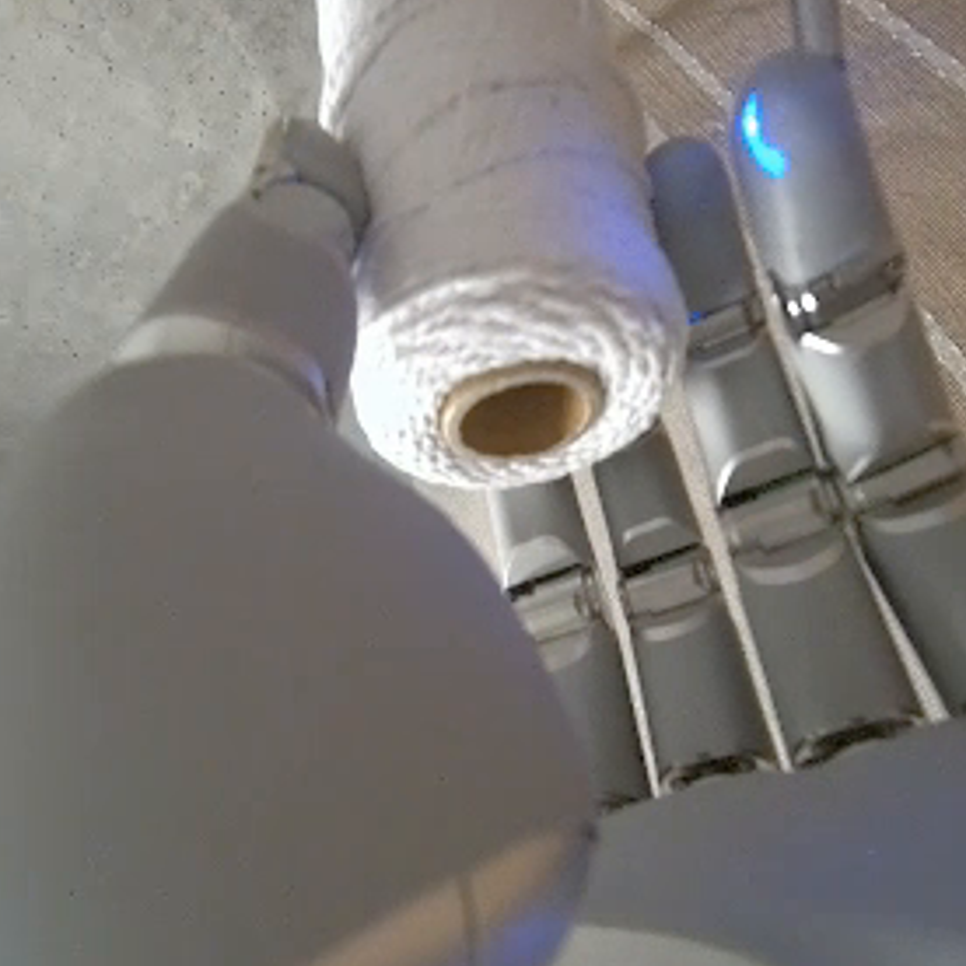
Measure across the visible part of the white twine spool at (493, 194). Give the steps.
Real size ≈ 4.1 cm
Edges: (372, 208), (643, 178)
Size in the image = sqrt((643 - 372)^2 + (208 - 178)^2) = 273 px
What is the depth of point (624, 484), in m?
0.14
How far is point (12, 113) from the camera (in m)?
0.87
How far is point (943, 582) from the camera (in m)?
0.10
